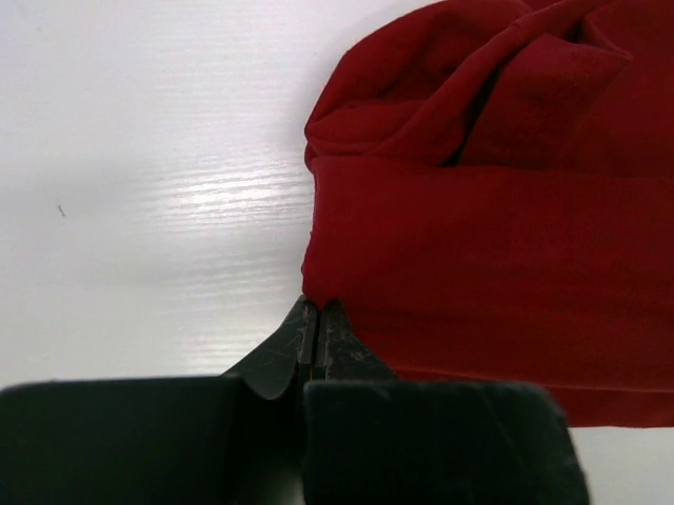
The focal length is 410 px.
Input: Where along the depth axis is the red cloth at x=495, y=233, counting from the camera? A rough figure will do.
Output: 16 cm
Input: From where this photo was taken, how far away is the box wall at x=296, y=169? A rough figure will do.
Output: Not visible
